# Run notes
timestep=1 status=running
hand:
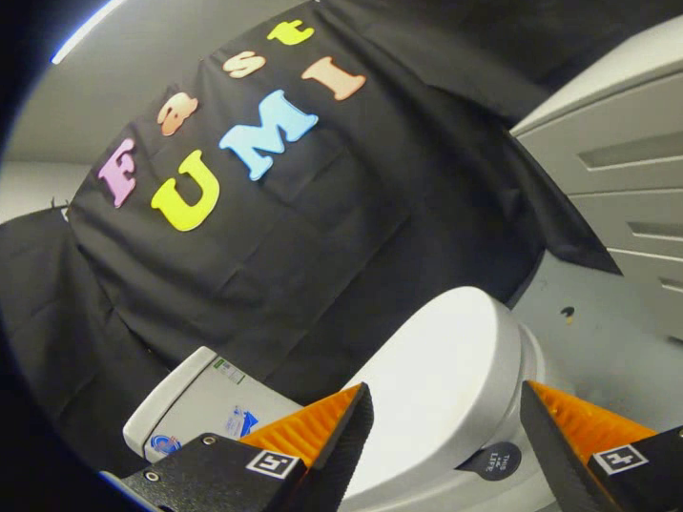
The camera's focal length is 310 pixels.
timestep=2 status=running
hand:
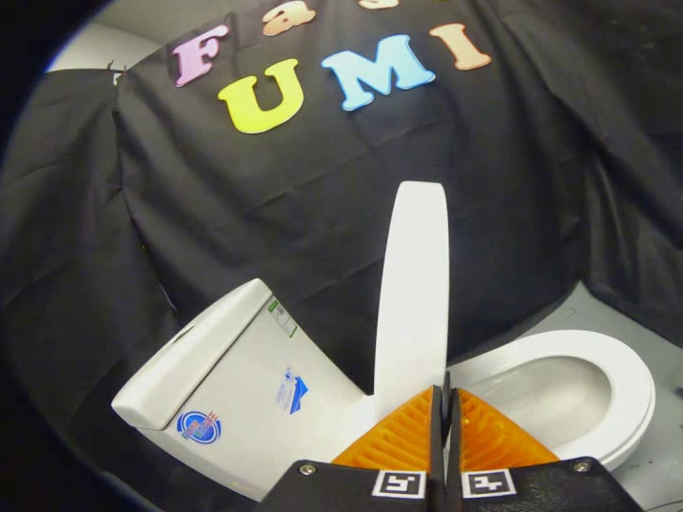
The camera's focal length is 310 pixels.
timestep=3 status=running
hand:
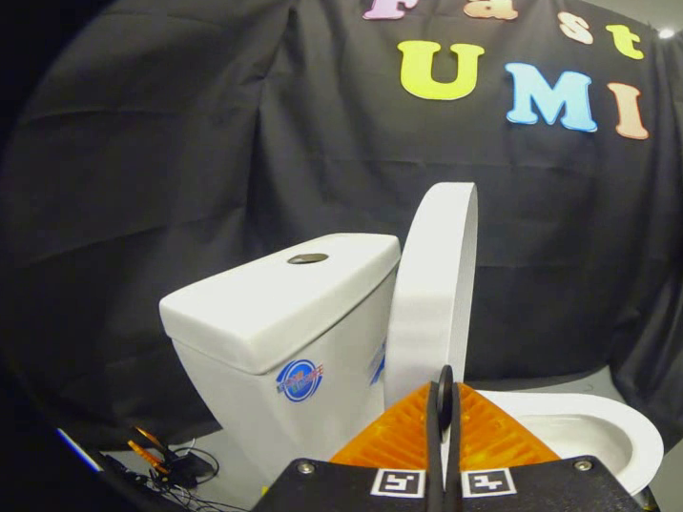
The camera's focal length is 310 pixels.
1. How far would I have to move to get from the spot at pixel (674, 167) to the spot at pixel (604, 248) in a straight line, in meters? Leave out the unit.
0.54
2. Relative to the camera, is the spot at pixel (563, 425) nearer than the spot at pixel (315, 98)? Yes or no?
yes
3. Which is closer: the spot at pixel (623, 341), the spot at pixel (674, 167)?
spot at pixel (674, 167)
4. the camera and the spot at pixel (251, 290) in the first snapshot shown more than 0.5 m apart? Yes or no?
yes
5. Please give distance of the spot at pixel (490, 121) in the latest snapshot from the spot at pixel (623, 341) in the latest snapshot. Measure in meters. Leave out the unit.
1.30
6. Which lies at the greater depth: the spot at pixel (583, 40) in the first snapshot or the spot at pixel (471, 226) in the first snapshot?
spot at pixel (471, 226) in the first snapshot
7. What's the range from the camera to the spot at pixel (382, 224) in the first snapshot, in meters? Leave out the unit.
1.21
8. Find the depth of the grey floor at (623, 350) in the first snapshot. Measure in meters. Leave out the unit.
0.48
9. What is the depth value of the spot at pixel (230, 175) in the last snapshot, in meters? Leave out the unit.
1.04
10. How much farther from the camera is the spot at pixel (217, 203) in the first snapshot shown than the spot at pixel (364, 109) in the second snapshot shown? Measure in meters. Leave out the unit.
0.20
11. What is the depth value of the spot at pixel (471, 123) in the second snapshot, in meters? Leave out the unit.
1.01
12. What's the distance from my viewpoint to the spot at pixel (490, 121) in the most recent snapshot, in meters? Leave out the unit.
0.91
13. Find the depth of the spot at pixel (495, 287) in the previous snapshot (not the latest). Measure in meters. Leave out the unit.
1.16
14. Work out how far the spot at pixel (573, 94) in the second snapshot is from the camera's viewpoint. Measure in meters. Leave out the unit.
0.70
